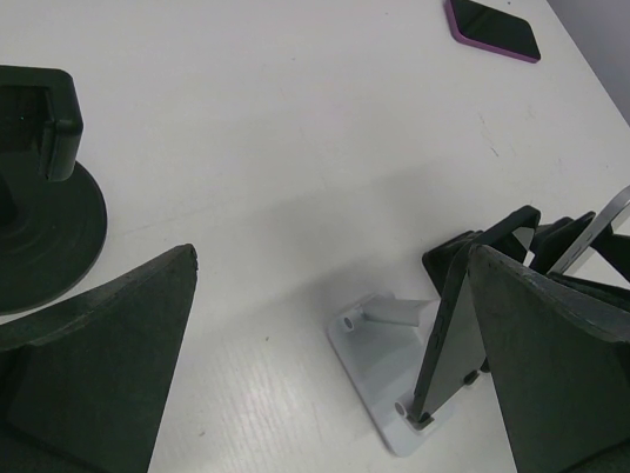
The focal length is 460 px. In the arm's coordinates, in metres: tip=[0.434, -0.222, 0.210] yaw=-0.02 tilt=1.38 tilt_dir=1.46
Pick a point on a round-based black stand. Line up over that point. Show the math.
Round-based black stand: at (17, 265)
Where the gripper would land: (210, 350)
Gap right in the image ~ -0.122 m
Gap up in the image ~ 0.037 m
Image right, in the arm's axes = (cos(yaw), sin(yaw)) = (cos(-0.02), sin(-0.02)) = (1.000, -0.020)
Image up, in the arm's axes = (-sin(yaw), cos(yaw)) = (0.020, 1.000)
Move = gap right * image right + gap up * image up = -0.122 * (1.000, -0.020) + 0.037 * (0.020, 1.000) = (-0.121, 0.039) m
Goal = tip + move = (0.434, -0.222) + (-0.121, 0.039) = (0.313, -0.183) m
Distance to move = sqrt((-0.121)**2 + 0.039**2) = 0.127 m
Lined up to begin with (within 0.02 m)? 0.127 >= 0.02, so no
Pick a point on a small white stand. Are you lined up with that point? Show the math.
Small white stand: at (376, 339)
Where the gripper would land: (210, 350)
Gap right in the image ~ 0.123 m
Gap up in the image ~ 0.016 m
Image right, in the arm's axes = (cos(yaw), sin(yaw)) = (cos(-0.02), sin(-0.02)) = (1.000, -0.020)
Image up, in the arm's axes = (-sin(yaw), cos(yaw)) = (0.020, 1.000)
Move = gap right * image right + gap up * image up = 0.123 * (1.000, -0.020) + 0.016 * (0.020, 1.000) = (0.123, 0.014) m
Goal = tip + move = (0.434, -0.222) + (0.123, 0.014) = (0.557, -0.208) m
Distance to move = sqrt(0.123**2 + 0.014**2) = 0.124 m
Lined up (within 0.02 m)? 0.124 >= 0.02, so no
